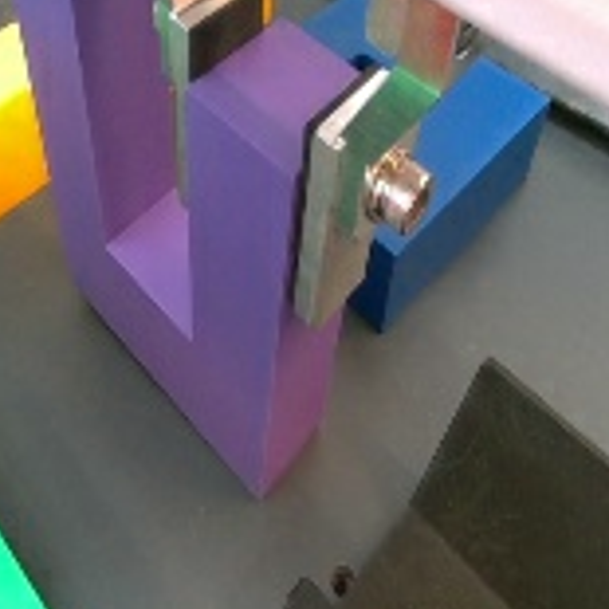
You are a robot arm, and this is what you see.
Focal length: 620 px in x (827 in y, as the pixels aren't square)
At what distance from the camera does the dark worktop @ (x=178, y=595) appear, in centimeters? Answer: 17.4 cm
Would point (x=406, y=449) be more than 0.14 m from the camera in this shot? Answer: yes
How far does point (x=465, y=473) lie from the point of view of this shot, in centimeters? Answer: 18.0 cm
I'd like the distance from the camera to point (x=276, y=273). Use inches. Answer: 5.9 in
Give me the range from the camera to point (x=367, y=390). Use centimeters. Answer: 21.8 cm
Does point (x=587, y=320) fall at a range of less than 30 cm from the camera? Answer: yes
